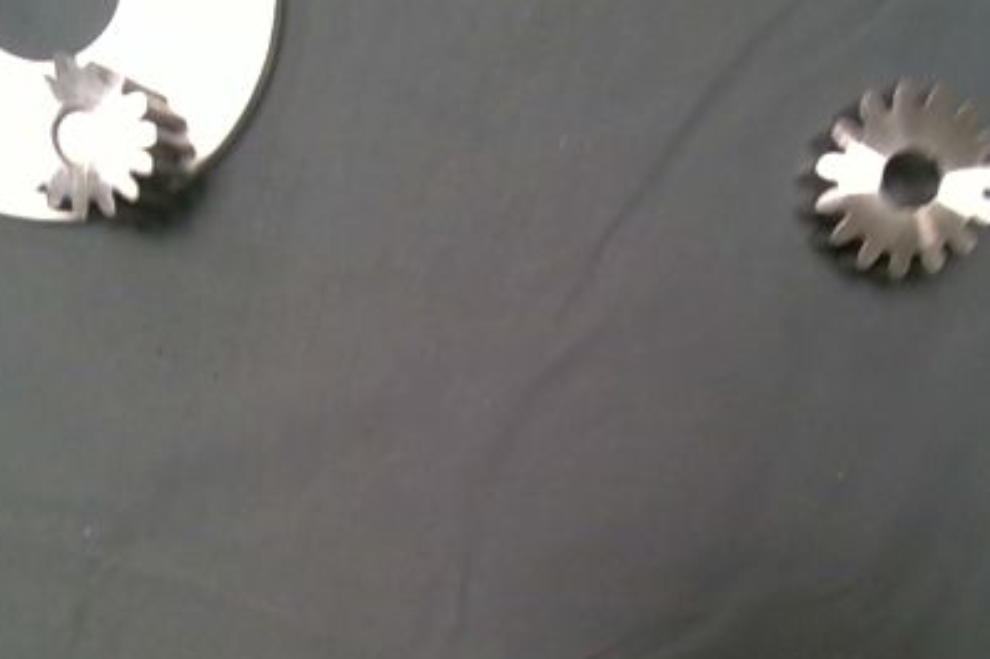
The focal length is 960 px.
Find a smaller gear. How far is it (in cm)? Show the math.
Location: (914, 175)
Endpoints: (844, 245), (976, 113)
Apparent size = sqrt((976 - 844)^2 + (245 - 113)^2) = 187 px
Real size: about 5.8 cm
Distance from the camera = focal length * real size / apparent size = 960 * 5.8 / 187 = 29.8 cm
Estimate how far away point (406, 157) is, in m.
0.293
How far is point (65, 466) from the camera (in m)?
0.306
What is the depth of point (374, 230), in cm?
29.6
